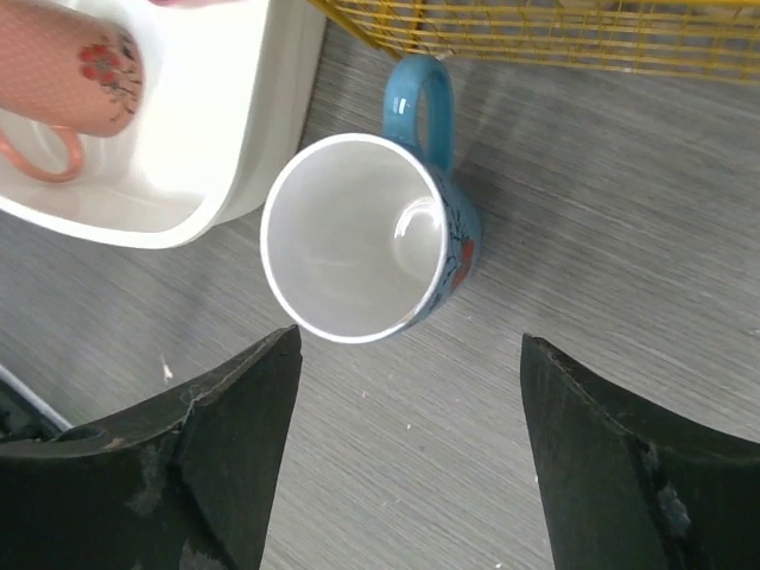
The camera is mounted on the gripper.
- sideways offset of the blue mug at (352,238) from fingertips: Left 3 centimeters.
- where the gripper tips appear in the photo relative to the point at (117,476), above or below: Above.
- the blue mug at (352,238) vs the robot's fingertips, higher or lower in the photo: Higher.
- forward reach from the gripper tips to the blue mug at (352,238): 9 centimeters.
